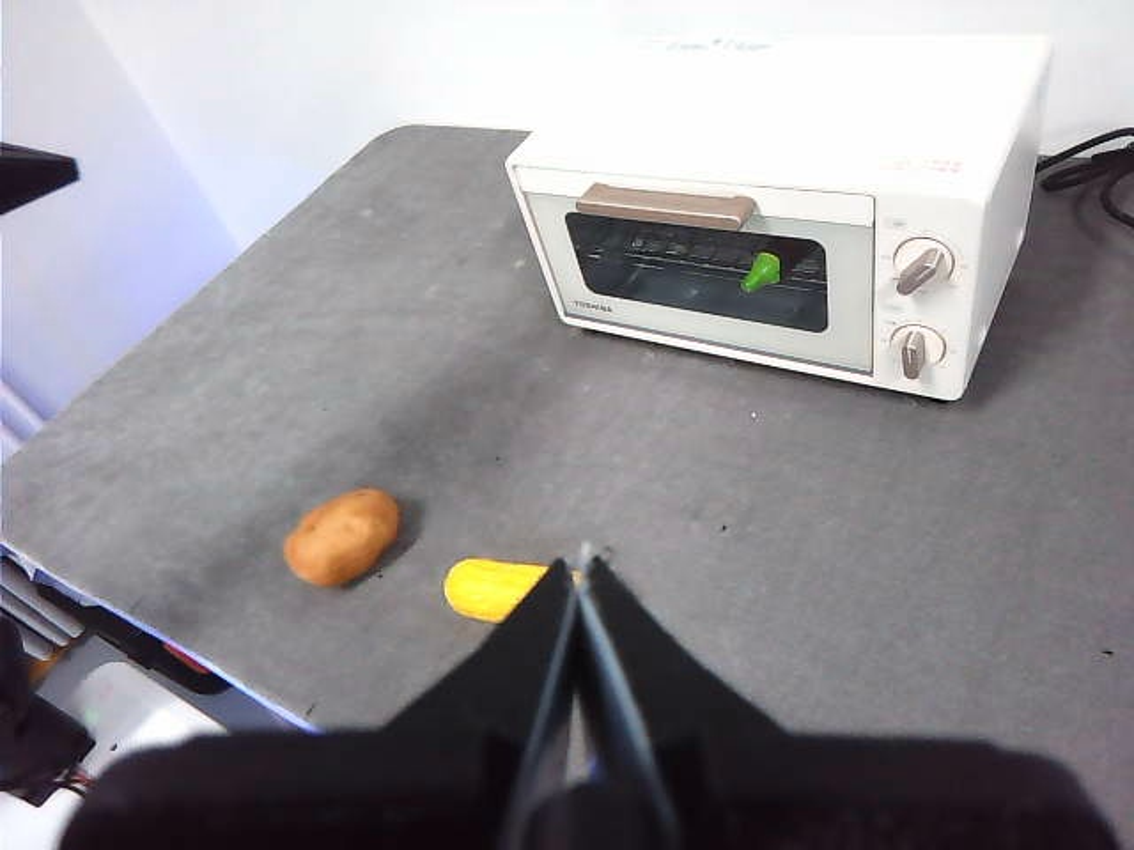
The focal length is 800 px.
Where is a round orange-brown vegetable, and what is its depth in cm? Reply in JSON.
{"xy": [341, 535], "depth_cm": 62.3}
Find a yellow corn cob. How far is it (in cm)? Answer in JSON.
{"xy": [486, 588], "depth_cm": 57.1}
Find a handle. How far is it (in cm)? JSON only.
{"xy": [667, 208], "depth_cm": 56.5}
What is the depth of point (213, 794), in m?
0.052
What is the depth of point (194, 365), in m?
0.915
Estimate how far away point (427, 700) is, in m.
0.084
